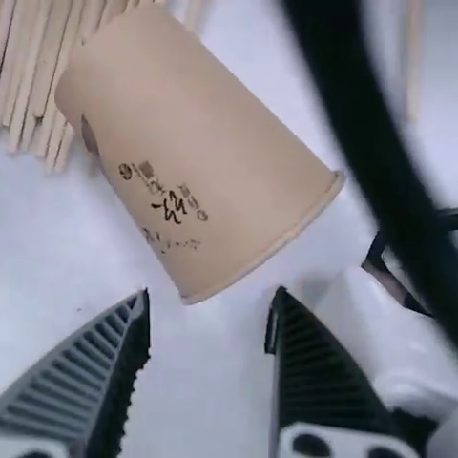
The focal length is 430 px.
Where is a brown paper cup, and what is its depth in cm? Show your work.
Pixel: (216, 181)
Endpoints: (118, 194), (250, 93)
Apparent size = √((250 - 118)² + (194 - 93)²) = 166 px
Physical size ≈ 5.6 cm
Depth = focal length · physical size / apparent size = 430 · 5.6 / 166 = 14.5 cm
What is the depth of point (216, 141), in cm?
13.3
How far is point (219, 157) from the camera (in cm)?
13.3
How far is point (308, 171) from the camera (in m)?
0.14
